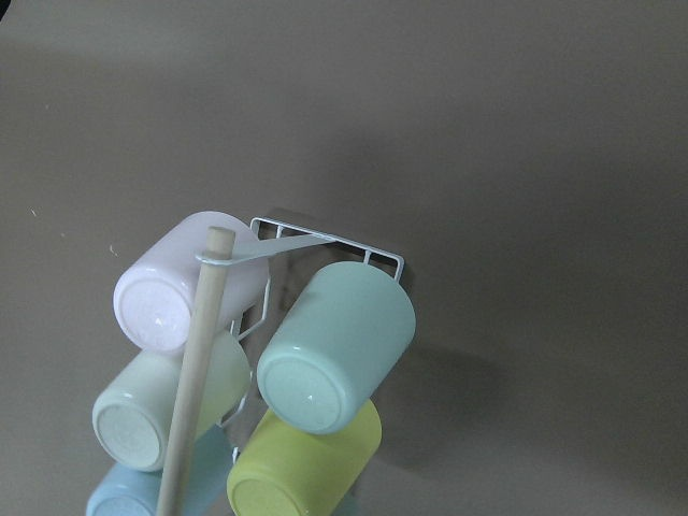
[INFO] estimated 3D distance, the spot at pixel (x=390, y=45) to the spot at pixel (x=427, y=165): 4 inches.
[INFO] straight-line distance the spot at pixel (x=10, y=32) to the spot at pixel (x=610, y=355): 24 inches.
[INFO] camera range to the spot at pixel (x=610, y=355): 14 inches.
